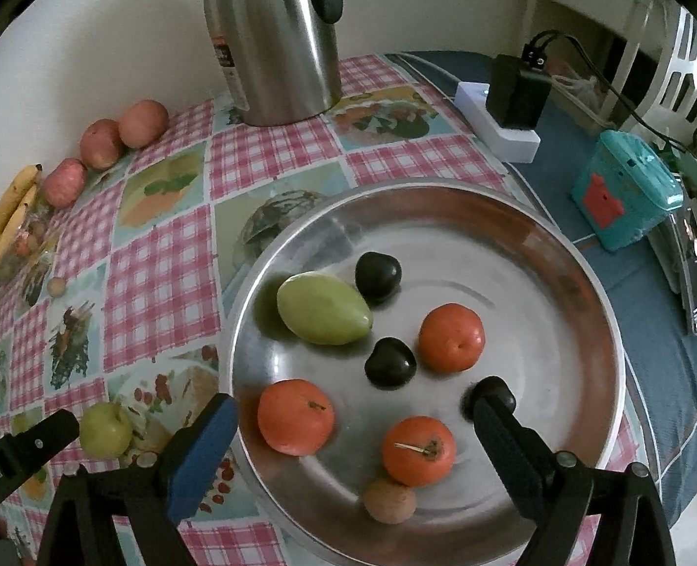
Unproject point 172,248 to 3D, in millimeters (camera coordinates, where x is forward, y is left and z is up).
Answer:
(226, 151, 33)

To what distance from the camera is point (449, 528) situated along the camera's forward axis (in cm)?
11.6

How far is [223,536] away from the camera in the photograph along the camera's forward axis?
12.6 centimetres

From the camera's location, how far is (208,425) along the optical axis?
0.259 ft

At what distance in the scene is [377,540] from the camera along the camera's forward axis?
0.362 feet

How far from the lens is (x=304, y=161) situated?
0.832 feet

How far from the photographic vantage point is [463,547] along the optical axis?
101 millimetres

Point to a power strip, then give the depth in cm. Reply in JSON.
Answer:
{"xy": [512, 144], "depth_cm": 22.7}

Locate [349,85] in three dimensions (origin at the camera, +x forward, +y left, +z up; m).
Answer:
(0.326, -0.001, 0.256)

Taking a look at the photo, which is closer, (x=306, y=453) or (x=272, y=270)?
(x=306, y=453)

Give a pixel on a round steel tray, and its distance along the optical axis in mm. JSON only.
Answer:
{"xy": [595, 290], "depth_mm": 144}

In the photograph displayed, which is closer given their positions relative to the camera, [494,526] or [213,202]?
[494,526]

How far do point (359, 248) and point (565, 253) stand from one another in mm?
140

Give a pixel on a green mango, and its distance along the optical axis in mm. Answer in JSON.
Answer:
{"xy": [323, 307], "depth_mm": 155}

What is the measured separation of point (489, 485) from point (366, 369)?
0.103 meters

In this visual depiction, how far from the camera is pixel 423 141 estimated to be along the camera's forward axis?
25.7cm

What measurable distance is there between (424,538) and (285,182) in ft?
0.897

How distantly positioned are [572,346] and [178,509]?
0.711ft

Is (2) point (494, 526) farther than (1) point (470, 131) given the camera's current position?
No

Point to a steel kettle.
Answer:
(276, 50)

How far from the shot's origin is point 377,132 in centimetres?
26.7
